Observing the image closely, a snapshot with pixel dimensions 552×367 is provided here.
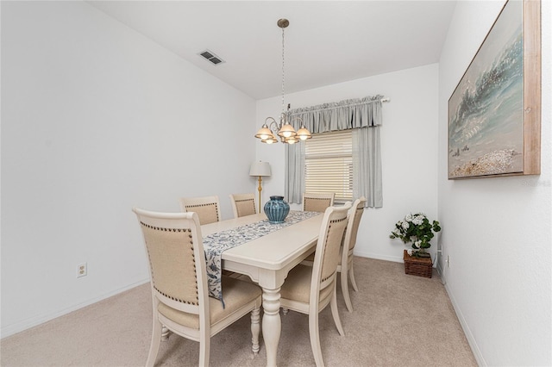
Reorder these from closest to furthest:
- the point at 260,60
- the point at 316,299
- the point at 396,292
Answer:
the point at 316,299 → the point at 396,292 → the point at 260,60

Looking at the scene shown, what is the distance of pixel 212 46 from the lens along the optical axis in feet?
8.84

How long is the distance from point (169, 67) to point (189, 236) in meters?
2.54

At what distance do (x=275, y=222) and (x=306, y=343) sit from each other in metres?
0.91

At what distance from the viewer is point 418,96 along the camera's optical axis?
3.10m

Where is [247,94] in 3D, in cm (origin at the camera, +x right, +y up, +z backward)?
(-49, 157, -412)

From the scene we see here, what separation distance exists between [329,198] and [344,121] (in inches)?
49.0

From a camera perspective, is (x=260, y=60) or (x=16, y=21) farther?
(x=260, y=60)

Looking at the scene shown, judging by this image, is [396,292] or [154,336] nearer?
[154,336]

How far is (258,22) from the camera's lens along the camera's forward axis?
2275 mm

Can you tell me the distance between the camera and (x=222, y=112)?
3.60 meters

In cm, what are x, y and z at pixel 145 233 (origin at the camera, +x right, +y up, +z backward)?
(-66, -25, -118)

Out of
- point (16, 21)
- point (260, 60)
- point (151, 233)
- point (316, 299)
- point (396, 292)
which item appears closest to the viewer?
point (151, 233)

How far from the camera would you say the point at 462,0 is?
1854 millimetres

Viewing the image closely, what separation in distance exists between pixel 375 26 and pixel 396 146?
5.11ft

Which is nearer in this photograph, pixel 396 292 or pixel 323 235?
pixel 323 235

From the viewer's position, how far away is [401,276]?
107 inches

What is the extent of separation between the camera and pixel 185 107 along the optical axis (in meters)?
3.00

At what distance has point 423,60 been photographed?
2.96 m

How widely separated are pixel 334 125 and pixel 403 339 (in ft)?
8.95

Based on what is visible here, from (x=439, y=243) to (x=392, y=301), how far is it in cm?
122

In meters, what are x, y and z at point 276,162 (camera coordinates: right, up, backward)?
(0.01, 0.38, -4.19)

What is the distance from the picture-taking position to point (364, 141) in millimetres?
3410
